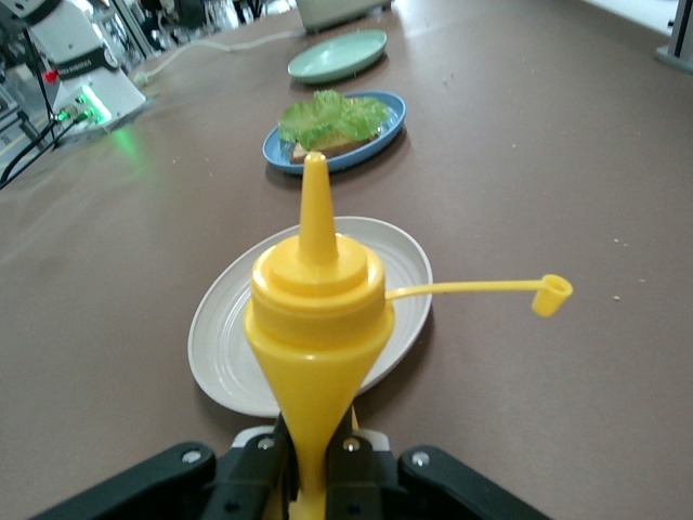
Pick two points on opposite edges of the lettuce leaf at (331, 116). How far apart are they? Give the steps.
Real span ≈ 15.3 cm
Opposite edges: (279, 127), (387, 106)
Span in pixels = √((387 − 279)² + (127 − 106)²) = 110 px
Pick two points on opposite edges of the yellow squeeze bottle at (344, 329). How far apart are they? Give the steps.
Real span ≈ 3.9 cm
Opposite edges: (254, 350), (393, 318)
Span in pixels = √((393 − 254)² + (350 − 318)²) = 143 px
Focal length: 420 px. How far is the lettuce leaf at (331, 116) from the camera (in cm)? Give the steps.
Depth = focal length × real span ÷ span in pixels = 420 × 15.3 ÷ 110 = 58.4 cm
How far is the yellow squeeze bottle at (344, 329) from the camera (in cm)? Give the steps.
Depth = focal length × real span ÷ span in pixels = 420 × 3.9 ÷ 143 = 11.5 cm
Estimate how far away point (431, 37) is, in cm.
79.8
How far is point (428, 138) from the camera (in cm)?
51.2
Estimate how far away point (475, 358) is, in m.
0.28
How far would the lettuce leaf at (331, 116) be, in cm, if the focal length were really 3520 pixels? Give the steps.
Depth = focal length × real span ÷ span in pixels = 3520 × 15.3 ÷ 110 = 489.6 cm
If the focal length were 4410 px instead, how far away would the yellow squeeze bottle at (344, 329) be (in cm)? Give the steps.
Depth = focal length × real span ÷ span in pixels = 4410 × 3.9 ÷ 143 = 120.3 cm
